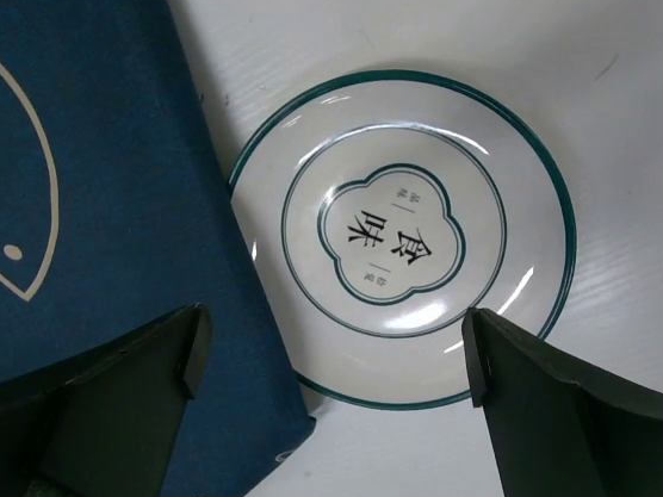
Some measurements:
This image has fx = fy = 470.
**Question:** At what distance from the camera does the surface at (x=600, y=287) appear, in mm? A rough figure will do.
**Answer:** 235 millimeters

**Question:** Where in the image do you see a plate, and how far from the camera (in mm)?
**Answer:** (x=396, y=238), 247 millimeters

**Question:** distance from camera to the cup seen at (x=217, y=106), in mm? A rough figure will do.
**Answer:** I can't find the cup in this picture.

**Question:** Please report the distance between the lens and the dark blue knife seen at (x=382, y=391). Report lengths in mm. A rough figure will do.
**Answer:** I can't tell, because I don't see any dark blue knife.

